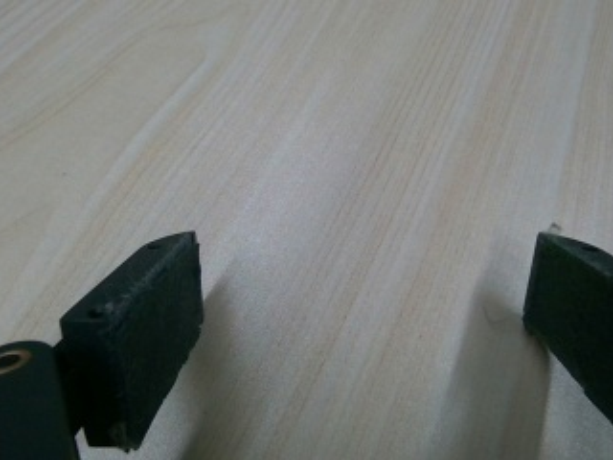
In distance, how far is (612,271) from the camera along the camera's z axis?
67mm

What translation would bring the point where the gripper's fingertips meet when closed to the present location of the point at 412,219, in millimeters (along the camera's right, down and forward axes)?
(14, -10, 1)

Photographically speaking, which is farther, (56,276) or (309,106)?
(309,106)

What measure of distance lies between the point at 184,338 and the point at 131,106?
0.296 feet

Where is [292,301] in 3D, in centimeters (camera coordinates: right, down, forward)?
(-0.3, 1.8, 10.5)

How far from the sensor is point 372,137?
128 mm

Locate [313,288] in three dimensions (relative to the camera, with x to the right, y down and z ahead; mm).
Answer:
(2, 15, 106)

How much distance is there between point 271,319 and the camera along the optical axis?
103 mm

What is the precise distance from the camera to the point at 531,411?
90mm

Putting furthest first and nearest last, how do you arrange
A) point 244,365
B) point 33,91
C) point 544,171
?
point 33,91, point 544,171, point 244,365

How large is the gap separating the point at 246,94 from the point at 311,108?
0.074 feet

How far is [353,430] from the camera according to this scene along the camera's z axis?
9.0 centimetres

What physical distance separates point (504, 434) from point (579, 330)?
3.1 centimetres

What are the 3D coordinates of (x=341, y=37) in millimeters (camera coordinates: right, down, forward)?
(13, -70, 151)

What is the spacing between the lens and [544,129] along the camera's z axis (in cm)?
12.8

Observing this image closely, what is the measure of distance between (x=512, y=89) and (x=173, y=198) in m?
0.115

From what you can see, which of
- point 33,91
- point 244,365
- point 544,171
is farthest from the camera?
point 33,91

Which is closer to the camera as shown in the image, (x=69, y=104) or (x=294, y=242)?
(x=294, y=242)

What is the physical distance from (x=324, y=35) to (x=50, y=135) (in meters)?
0.098

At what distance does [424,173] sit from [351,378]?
0.062 meters

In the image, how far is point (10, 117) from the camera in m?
0.138

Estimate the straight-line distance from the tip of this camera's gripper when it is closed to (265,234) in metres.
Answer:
0.027

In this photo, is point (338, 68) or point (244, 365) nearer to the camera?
point (244, 365)

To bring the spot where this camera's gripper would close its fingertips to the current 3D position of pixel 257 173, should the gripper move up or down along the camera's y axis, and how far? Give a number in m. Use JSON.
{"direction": "up", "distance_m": 0.024}

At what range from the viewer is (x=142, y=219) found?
0.386ft

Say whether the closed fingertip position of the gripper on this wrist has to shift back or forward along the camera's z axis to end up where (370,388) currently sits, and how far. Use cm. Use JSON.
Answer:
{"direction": "back", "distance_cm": 1.9}

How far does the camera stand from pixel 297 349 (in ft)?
0.325
